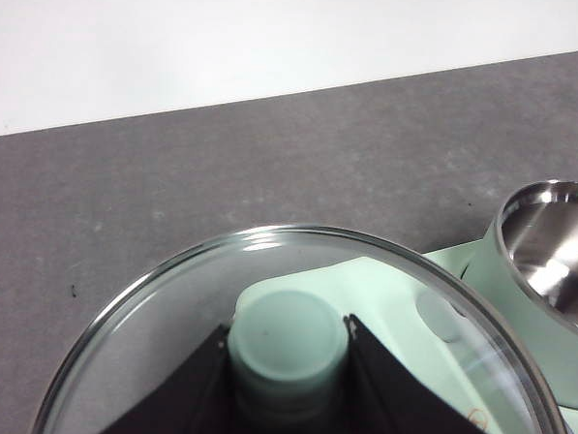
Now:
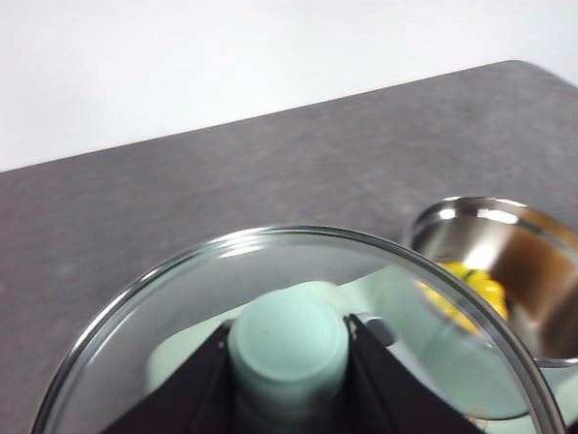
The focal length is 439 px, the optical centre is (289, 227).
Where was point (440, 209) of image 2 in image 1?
[536, 191]
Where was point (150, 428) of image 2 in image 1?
on the gripper
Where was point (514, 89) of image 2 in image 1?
out of view
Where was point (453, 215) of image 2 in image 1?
[550, 199]
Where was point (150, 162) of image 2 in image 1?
[235, 123]
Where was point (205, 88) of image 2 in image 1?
[294, 54]
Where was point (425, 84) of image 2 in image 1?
[519, 65]
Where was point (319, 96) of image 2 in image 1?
[405, 70]
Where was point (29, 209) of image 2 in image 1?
[125, 158]
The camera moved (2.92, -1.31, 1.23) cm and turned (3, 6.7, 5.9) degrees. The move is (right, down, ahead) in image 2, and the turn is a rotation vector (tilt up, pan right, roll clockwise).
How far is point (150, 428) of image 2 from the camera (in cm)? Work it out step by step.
Match in image 1: it moves with the camera, so can't triangulate
Depth by eye ≈ 8.0 cm
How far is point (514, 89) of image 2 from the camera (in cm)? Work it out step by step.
Match in image 1: out of view, so can't triangulate
Depth by eye ≈ 84.7 cm
